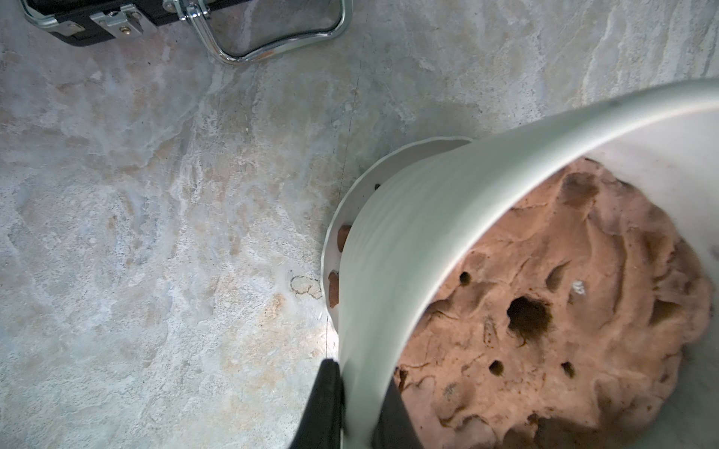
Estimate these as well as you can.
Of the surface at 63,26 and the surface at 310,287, the surface at 63,26 is higher.
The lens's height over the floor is 8.9 inches.
